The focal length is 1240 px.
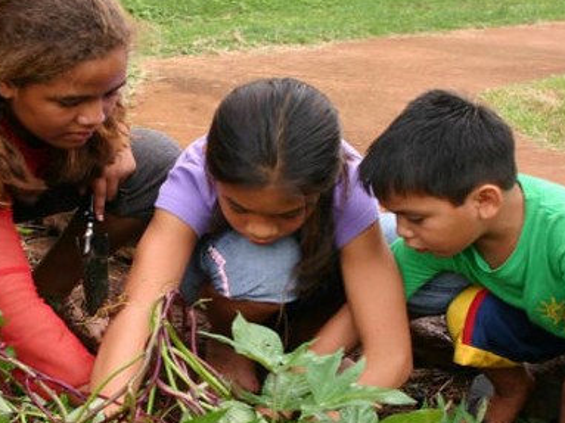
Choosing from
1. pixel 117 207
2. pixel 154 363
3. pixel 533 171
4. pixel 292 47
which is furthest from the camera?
pixel 292 47

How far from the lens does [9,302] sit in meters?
2.15

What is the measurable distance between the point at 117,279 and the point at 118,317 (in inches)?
32.9

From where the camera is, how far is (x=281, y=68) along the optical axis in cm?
613

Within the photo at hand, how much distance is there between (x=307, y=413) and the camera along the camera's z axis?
1.66 m

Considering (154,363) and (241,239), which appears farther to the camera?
(241,239)

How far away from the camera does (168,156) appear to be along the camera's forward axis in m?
2.84

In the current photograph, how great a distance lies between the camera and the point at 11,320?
2.14 m

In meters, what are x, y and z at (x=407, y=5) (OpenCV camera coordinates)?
(0.94, -1.55, 9.37)

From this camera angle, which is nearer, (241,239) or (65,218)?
(241,239)

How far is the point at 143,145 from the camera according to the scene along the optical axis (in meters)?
2.84

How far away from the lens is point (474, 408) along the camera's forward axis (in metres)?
2.45

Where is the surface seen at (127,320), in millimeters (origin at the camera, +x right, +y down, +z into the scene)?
(-266, 188, 2111)

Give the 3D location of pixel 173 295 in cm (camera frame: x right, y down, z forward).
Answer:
(-18, 14, 207)

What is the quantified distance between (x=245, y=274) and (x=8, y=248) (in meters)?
0.45

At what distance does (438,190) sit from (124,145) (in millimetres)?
843

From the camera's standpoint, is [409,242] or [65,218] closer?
[409,242]

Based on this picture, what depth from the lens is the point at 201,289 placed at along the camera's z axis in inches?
99.2

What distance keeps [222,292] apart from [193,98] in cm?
281

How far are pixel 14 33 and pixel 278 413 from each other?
917 mm

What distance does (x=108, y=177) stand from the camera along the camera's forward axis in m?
2.66

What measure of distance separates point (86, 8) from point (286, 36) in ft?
16.0

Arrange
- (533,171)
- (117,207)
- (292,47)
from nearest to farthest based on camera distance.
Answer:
(117,207)
(533,171)
(292,47)
